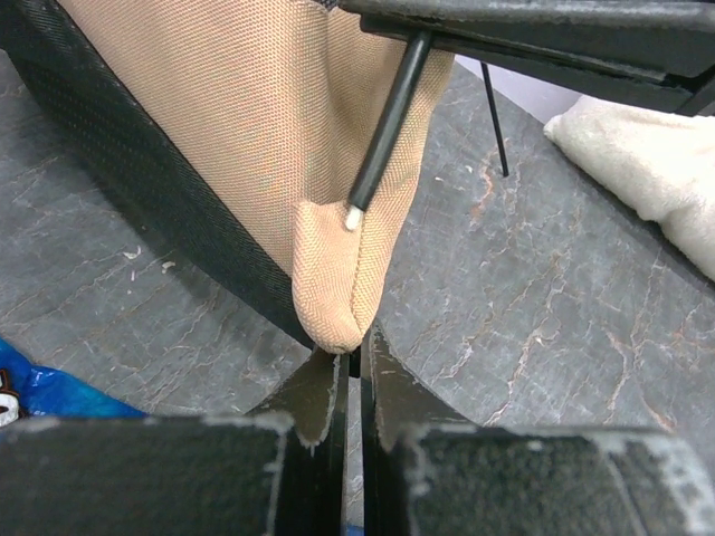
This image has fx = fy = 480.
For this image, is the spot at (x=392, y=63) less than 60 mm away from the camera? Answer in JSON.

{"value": false}

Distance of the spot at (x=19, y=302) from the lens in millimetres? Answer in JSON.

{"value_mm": 283}

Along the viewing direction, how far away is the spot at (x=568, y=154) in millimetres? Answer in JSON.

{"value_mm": 557}

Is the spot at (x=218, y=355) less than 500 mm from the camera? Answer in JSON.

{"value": true}

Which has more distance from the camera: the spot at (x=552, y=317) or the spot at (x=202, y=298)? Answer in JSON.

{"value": "spot at (x=552, y=317)"}

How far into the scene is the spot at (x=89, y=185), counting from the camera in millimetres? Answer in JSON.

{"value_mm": 353}

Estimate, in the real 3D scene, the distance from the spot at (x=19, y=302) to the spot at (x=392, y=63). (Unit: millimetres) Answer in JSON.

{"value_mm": 272}

